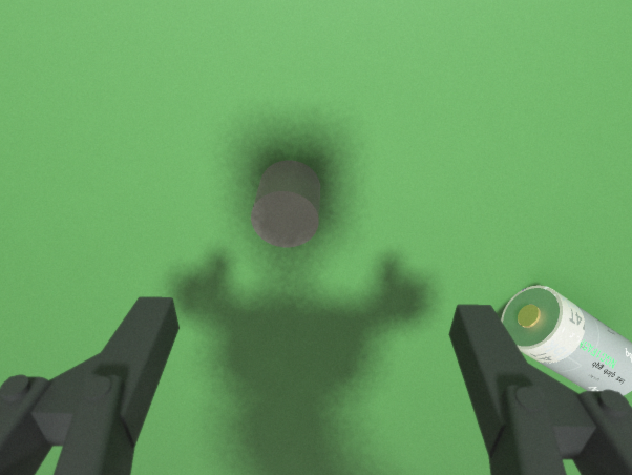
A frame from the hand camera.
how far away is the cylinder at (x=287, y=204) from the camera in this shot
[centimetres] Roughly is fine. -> Its depth is about 16 cm.
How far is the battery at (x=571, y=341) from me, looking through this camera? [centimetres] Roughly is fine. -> I'd say 19 cm.
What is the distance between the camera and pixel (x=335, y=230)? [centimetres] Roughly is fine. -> It's 20 cm away.
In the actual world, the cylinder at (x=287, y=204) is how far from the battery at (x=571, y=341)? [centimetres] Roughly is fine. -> My estimate is 14 cm.
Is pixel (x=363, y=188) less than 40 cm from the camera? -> Yes
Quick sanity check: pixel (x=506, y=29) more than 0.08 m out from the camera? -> Yes
